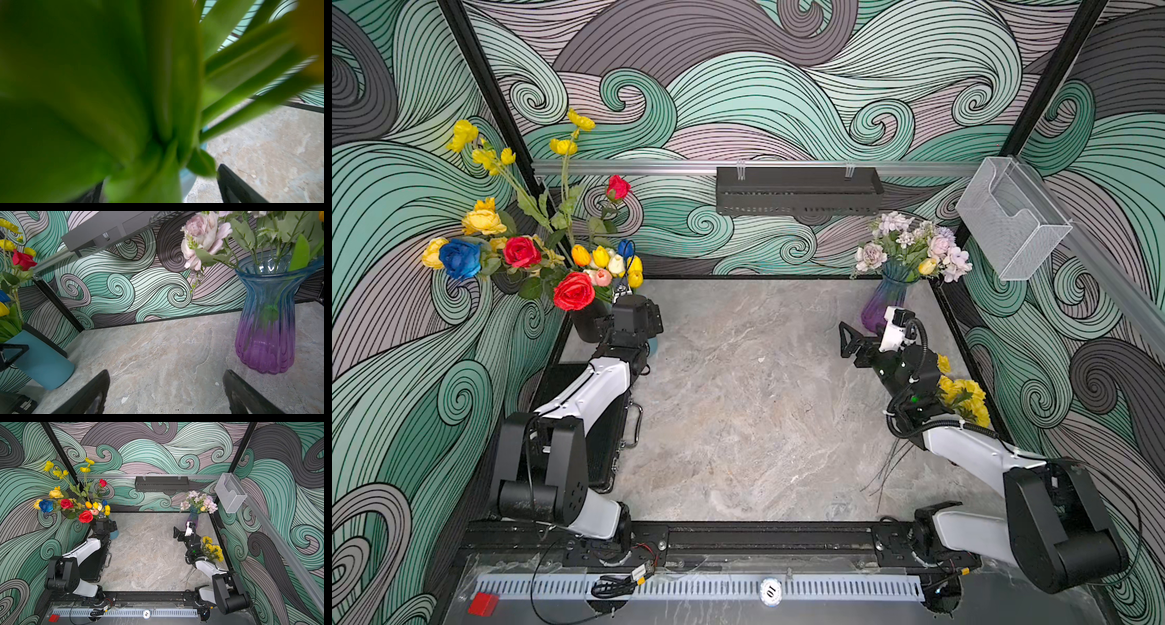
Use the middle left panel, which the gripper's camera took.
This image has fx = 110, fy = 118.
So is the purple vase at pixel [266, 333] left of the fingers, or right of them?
Right.
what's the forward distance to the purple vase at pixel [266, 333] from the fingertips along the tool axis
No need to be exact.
0.12 m.
